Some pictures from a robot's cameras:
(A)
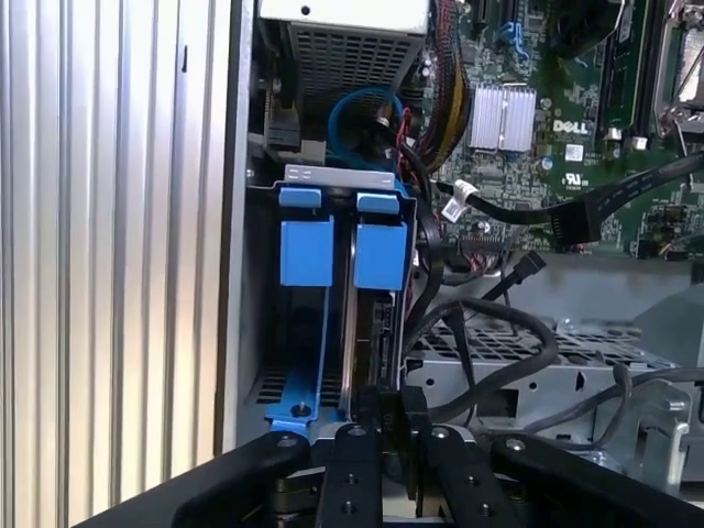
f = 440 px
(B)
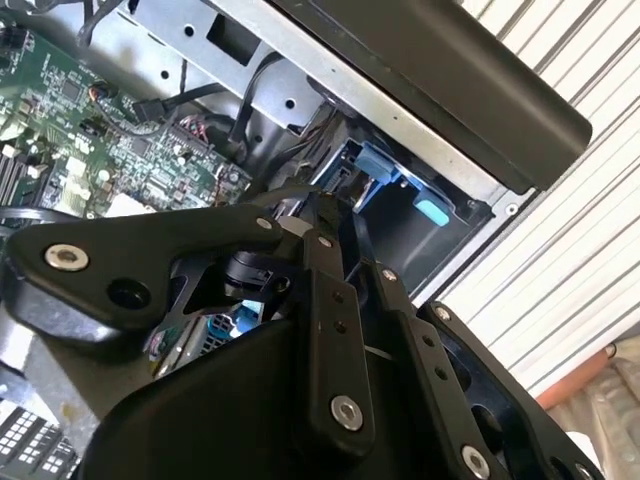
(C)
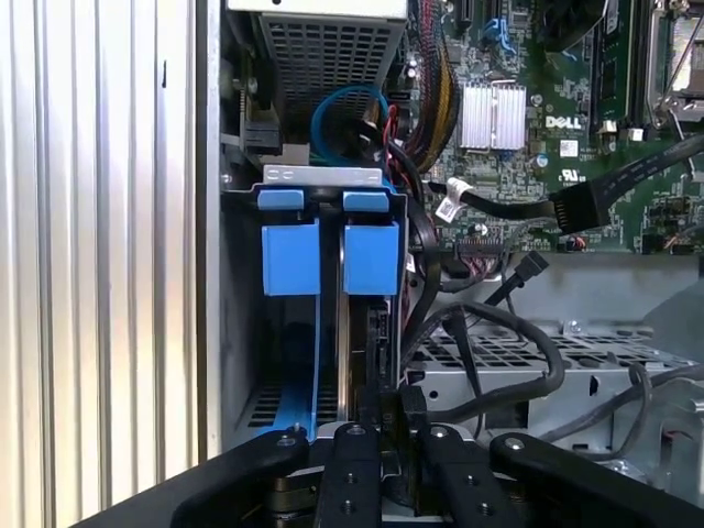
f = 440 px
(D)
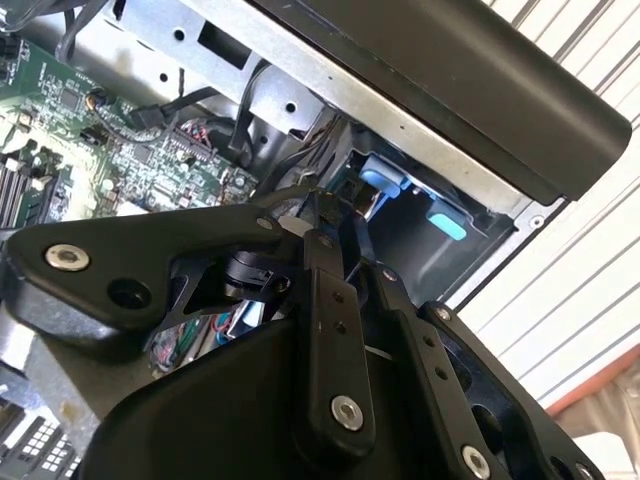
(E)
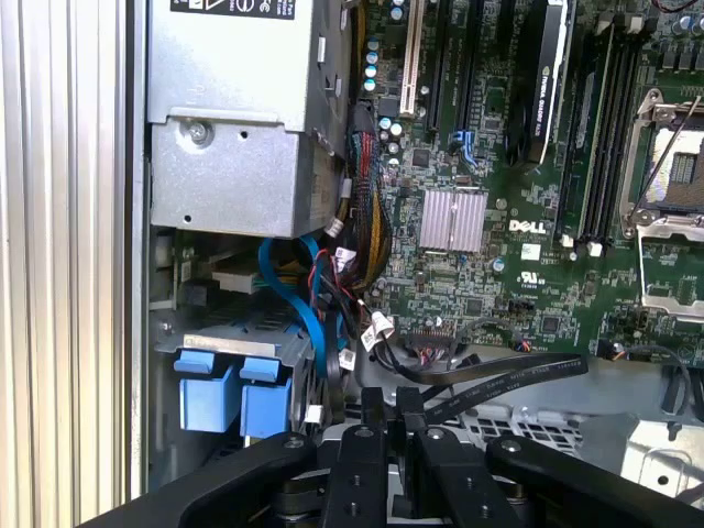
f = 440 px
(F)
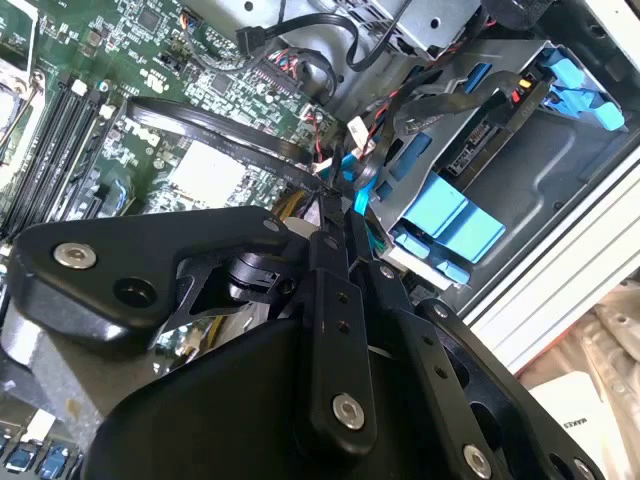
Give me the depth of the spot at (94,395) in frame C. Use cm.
Approximately 30.9 centimeters.
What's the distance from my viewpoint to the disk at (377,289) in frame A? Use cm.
It's roughly 17.9 centimeters from the lens.
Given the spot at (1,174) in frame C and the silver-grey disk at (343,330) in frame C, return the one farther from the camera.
The spot at (1,174) in frame C is more distant.
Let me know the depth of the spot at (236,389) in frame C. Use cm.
Estimated at 20.3 centimeters.
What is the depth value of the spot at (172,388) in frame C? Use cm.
About 31.4 centimeters.
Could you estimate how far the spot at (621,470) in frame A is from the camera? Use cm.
Roughly 22.6 centimeters from the viewpoint.
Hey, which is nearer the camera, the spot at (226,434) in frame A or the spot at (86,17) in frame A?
The spot at (226,434) in frame A is nearer.
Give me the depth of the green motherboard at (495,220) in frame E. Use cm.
I'd estimate 31.4 centimeters.
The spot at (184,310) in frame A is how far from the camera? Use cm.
The camera is 32.7 centimeters from the spot at (184,310) in frame A.
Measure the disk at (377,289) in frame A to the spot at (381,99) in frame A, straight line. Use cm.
I get 10.8 centimeters.
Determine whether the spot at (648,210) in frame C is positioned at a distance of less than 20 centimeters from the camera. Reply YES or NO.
NO
